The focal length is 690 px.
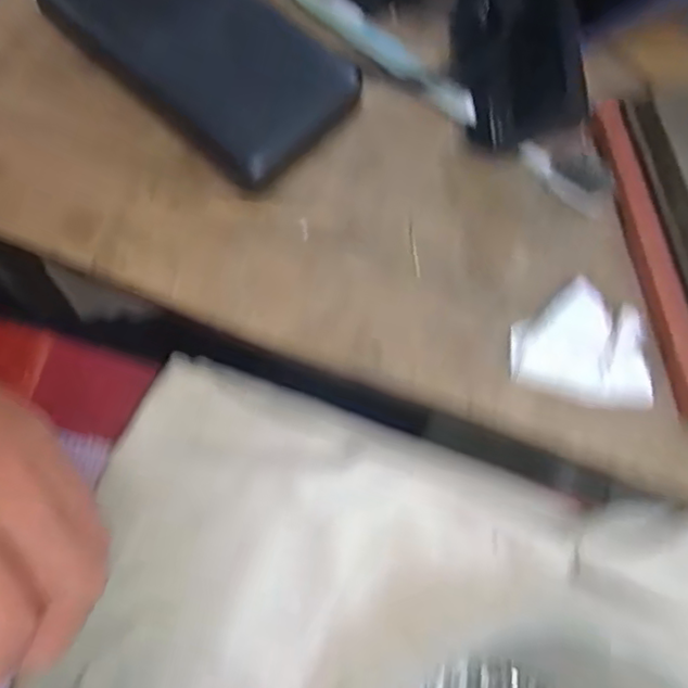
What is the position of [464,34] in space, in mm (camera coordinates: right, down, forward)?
(60, -154, 328)

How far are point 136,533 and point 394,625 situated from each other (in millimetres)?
103

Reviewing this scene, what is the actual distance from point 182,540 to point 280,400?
67 millimetres

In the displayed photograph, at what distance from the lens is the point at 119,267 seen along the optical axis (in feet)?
0.922

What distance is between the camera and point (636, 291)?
0.292 metres

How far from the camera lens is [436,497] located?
28.2 cm

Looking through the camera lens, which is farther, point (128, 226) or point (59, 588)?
point (128, 226)

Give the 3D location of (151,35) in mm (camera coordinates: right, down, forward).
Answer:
(-86, -139, 290)

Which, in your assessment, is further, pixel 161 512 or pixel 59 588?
pixel 161 512

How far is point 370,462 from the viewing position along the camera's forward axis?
289mm

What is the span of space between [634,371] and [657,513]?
58 millimetres

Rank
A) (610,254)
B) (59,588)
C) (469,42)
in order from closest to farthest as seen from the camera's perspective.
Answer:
1. (59,588)
2. (610,254)
3. (469,42)

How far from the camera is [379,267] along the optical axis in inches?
11.47

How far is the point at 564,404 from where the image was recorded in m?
0.278

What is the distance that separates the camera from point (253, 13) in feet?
0.976

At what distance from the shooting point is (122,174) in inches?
11.63

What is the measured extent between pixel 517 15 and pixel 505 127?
58 millimetres

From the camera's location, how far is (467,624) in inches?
10.82

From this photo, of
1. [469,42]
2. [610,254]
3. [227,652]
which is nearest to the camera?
[227,652]

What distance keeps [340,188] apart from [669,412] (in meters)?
0.160

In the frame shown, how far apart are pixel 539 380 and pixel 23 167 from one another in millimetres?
237

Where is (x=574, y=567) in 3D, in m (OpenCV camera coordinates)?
(0.086, 0.082, 0.279)

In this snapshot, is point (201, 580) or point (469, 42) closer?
point (201, 580)
